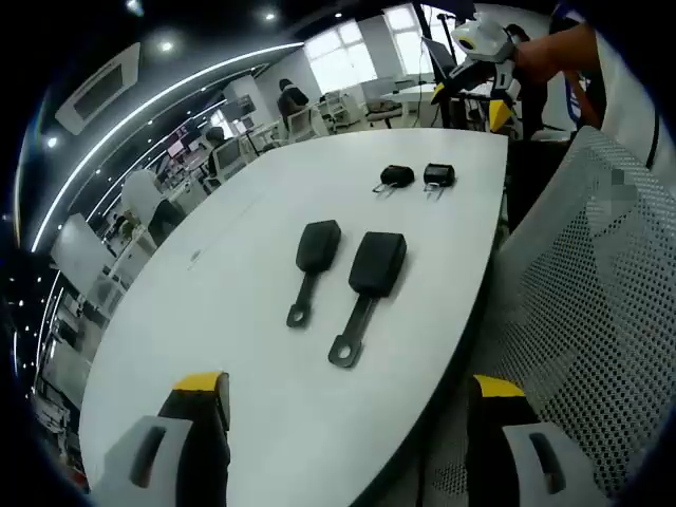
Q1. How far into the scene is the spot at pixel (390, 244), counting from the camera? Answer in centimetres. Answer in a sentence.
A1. The z-distance from the camera to the spot at pixel (390, 244) is 24.8 cm.

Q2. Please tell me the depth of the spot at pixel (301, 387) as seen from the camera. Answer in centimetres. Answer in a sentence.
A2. The z-distance from the camera to the spot at pixel (301, 387) is 19.2 cm.

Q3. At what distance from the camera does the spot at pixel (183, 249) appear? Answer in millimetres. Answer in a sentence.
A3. The spot at pixel (183, 249) has a depth from the camera of 531 mm.

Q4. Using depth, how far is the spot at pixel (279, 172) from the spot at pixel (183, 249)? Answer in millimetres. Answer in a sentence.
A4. The distance separating the spot at pixel (279, 172) and the spot at pixel (183, 249) is roughly 383 mm.

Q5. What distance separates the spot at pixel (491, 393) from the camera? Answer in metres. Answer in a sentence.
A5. The z-distance from the camera to the spot at pixel (491, 393) is 0.071 m.

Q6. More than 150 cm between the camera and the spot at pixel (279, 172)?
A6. No.

